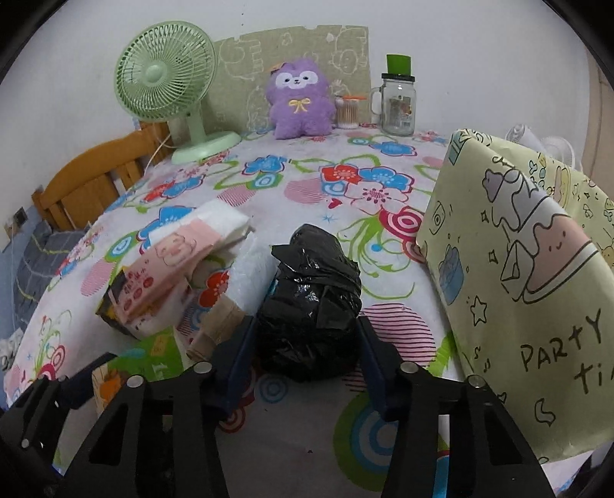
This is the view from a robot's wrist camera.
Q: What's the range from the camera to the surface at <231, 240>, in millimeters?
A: 179 mm
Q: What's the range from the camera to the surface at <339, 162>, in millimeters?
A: 312 mm
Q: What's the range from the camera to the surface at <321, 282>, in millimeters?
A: 113 mm
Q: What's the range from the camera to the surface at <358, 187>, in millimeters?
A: 250 mm
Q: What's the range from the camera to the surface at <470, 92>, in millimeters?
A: 412 mm
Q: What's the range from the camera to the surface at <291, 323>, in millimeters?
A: 102 mm
